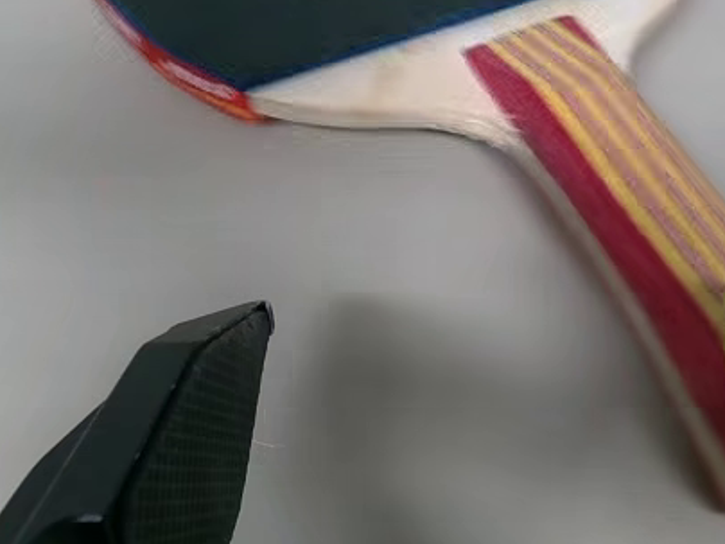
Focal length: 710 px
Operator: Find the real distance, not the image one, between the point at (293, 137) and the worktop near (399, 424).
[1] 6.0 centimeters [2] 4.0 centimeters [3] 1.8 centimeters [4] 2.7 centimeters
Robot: [1] 6.0 centimeters
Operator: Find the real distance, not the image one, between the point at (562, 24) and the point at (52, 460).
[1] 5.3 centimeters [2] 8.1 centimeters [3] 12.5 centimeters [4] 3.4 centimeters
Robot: [3] 12.5 centimeters
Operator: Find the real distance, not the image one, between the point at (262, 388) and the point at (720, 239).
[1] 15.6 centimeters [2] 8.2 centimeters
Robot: [2] 8.2 centimeters
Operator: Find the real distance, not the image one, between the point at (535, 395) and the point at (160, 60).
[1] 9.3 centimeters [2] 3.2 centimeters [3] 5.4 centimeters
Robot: [1] 9.3 centimeters
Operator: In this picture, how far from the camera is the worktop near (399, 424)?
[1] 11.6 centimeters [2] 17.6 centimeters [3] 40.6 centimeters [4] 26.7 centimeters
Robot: [1] 11.6 centimeters
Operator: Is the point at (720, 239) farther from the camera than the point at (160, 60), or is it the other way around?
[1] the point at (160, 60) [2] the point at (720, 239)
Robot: [1] the point at (160, 60)
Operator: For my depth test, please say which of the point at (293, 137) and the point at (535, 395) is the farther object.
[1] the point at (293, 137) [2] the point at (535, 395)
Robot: [1] the point at (293, 137)
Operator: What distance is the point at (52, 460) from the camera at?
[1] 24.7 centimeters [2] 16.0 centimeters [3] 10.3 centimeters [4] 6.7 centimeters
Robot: [4] 6.7 centimeters
